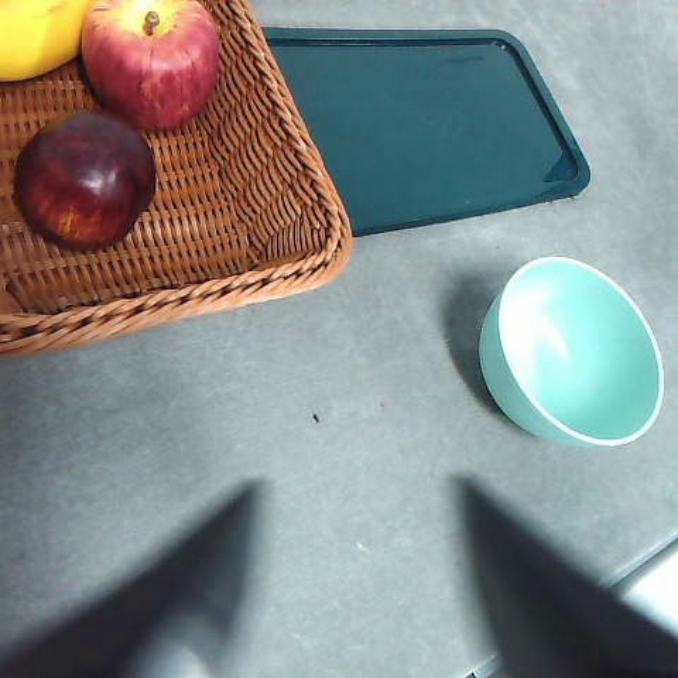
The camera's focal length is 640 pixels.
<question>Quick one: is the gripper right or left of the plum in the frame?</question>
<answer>Right</answer>
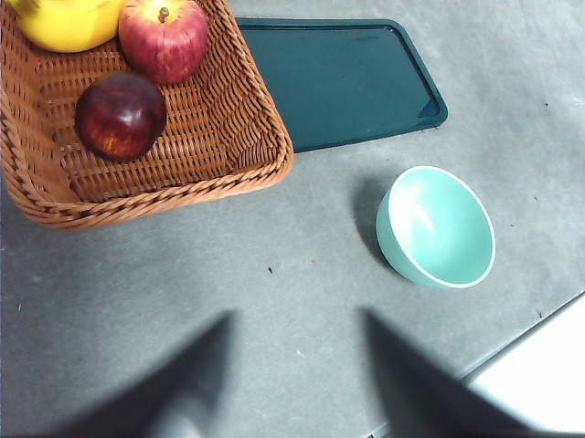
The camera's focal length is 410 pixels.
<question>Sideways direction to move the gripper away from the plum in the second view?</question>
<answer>Right</answer>
